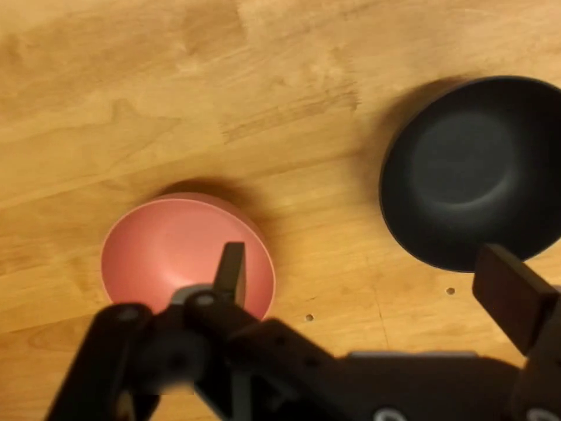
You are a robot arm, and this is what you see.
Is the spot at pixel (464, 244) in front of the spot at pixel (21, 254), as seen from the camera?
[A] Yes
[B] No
[A] Yes

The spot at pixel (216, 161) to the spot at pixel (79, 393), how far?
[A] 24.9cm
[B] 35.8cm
[B] 35.8cm

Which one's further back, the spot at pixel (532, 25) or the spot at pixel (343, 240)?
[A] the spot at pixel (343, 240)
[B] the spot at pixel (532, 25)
[A] the spot at pixel (343, 240)

